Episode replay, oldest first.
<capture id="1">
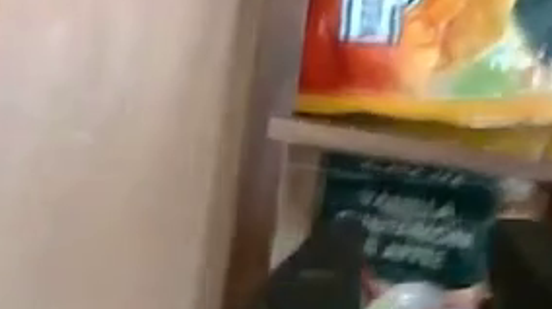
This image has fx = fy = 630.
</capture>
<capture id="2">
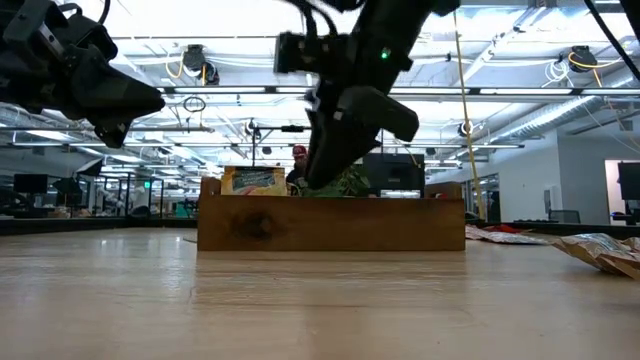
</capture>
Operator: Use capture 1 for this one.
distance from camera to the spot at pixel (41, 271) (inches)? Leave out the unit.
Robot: 5.8
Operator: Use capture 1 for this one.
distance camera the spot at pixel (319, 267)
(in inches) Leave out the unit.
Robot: 3.2
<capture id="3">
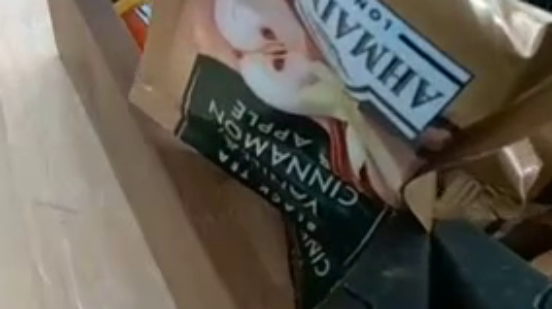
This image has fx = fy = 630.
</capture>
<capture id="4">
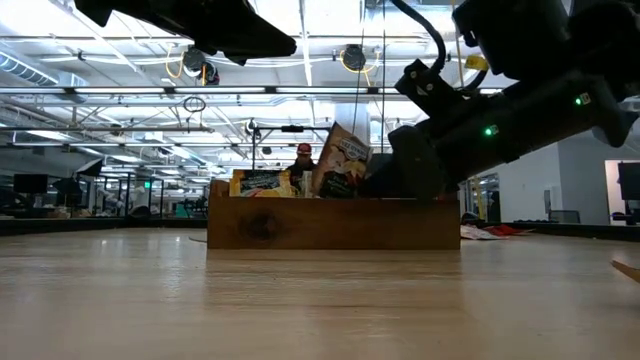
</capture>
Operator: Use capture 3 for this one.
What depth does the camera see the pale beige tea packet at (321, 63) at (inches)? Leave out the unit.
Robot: 4.4
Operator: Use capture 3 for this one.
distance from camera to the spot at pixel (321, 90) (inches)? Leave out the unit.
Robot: 4.4
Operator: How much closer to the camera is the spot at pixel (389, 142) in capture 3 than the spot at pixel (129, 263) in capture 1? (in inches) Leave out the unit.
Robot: 1.9
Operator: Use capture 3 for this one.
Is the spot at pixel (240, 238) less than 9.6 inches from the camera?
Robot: yes
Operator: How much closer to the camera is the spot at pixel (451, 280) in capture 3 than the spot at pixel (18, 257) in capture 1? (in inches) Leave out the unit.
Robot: 2.5
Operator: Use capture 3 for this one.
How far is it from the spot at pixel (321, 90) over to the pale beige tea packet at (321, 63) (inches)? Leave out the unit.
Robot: 0.2
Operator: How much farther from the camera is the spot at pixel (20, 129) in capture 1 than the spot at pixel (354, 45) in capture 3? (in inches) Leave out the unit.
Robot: 1.7
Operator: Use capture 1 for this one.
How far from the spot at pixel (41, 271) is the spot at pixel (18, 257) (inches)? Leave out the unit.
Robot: 0.2
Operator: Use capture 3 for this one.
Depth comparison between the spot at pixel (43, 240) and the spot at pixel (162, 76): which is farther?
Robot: spot at pixel (43, 240)
